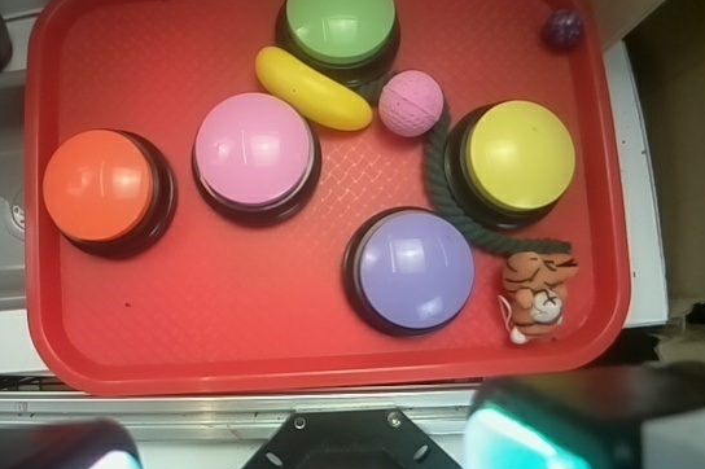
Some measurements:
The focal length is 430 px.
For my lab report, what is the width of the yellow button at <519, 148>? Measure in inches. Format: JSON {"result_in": 2.8}
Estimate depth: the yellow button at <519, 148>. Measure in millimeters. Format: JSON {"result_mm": 259}
